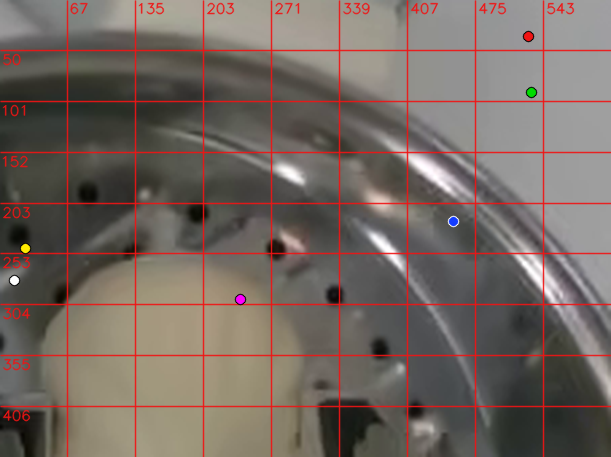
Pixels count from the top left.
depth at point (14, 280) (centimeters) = 25.2
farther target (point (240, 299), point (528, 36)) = point (528, 36)
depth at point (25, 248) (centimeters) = 25.3
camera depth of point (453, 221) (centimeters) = 24.8
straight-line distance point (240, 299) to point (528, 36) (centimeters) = 31.5
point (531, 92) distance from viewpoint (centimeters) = 49.0
